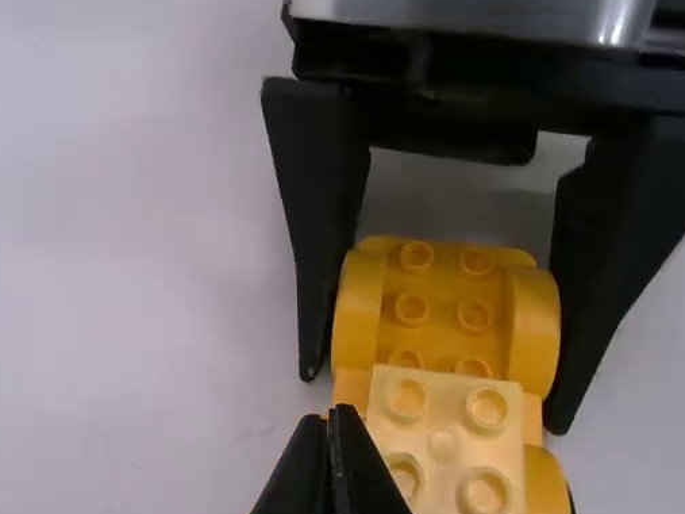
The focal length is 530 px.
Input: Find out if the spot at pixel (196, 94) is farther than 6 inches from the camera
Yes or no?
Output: Yes
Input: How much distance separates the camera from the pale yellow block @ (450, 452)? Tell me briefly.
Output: Maybe 4.2 inches.
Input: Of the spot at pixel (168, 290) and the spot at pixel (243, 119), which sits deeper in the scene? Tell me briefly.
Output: The spot at pixel (243, 119), I'd say.
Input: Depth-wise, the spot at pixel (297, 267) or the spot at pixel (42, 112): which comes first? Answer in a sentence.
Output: It looks like the spot at pixel (297, 267) is nearer.
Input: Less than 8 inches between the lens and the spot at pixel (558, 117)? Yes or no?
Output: Yes
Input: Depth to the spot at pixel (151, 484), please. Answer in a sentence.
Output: That's 5.7 inches.
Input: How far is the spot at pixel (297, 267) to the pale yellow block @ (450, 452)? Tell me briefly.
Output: Approximately 2.2 inches.
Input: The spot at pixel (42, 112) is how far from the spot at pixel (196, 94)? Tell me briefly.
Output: About 2.6 inches, straight-line.
